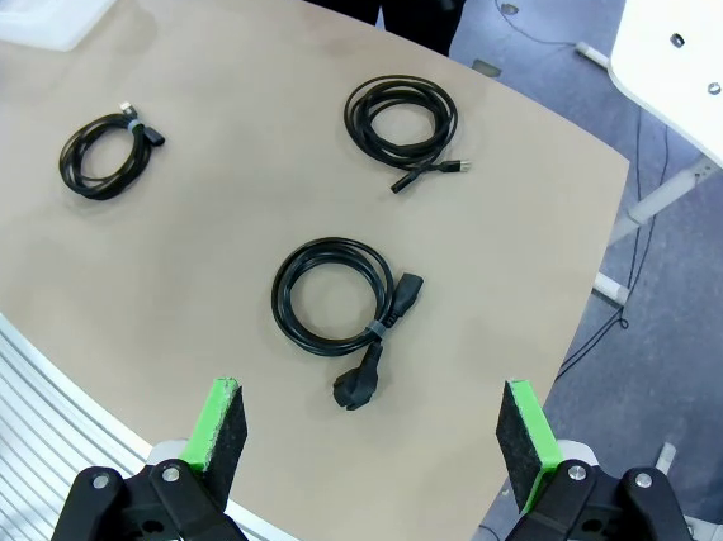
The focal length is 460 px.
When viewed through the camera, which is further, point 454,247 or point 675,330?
point 675,330

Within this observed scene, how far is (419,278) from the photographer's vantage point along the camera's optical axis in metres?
0.470

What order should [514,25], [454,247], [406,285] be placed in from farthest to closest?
[514,25], [454,247], [406,285]

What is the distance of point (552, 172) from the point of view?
53.1cm

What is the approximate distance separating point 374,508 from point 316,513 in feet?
0.196

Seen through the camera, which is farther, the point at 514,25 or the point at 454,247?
the point at 514,25

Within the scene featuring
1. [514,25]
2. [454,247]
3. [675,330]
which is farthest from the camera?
[514,25]

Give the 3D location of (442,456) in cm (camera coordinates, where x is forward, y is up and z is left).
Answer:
(44.3, -19.1, -8.3)

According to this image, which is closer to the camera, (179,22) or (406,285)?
(406,285)

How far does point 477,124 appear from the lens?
1.789 ft

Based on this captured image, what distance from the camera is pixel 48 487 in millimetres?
542

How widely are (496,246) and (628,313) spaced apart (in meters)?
1.168

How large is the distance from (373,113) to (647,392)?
1361 mm

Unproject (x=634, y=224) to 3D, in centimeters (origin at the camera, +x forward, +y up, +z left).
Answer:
(101.3, 11.5, -68.4)

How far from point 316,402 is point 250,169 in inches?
10.82

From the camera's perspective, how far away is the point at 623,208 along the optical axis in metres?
1.472

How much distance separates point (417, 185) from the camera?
0.520 metres

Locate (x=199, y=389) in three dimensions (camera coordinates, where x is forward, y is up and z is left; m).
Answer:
(0.455, -0.125, 0.170)

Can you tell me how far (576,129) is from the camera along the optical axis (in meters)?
0.553

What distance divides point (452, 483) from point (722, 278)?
5.433 feet

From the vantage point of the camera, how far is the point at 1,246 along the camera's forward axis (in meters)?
0.491

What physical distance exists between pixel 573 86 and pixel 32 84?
5.843 ft

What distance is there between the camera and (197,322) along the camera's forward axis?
1.553ft
